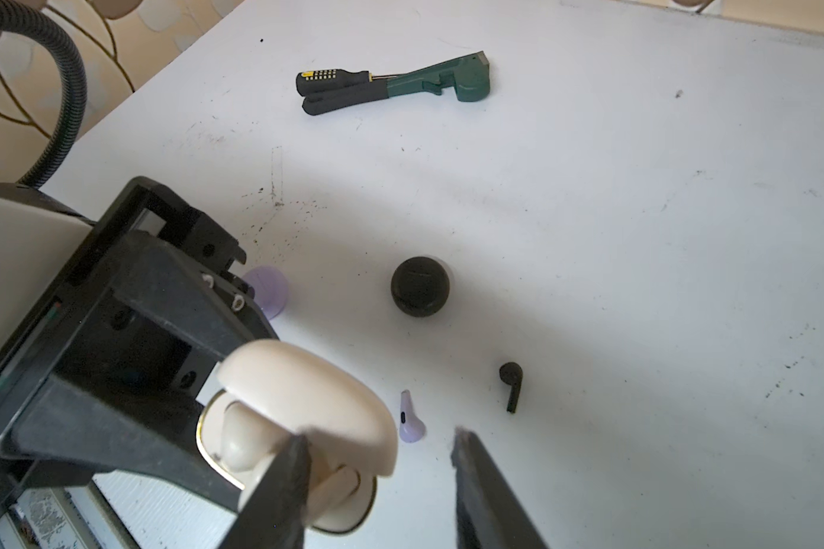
The lateral move that lines the hand up with the round black case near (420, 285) is 3.7 cm right.
The sideways correction needed to align the end effector with the lilac earbud is 2.5 cm right.
Looking down the gripper's axis, the fingertips are behind the lilac earbud by 13.4 cm.
